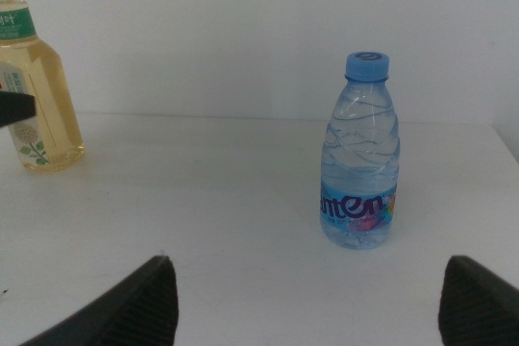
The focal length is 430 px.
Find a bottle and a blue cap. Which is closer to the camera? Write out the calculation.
Bottle: at (359, 167), depth: about 34.4 cm
Blue cap: at (366, 62), depth: about 31.2 cm
Compare the depths: 31.2 < 34.4
Answer: blue cap
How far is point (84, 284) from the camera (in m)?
0.35
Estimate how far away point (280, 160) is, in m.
0.53
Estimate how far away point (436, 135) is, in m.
0.59
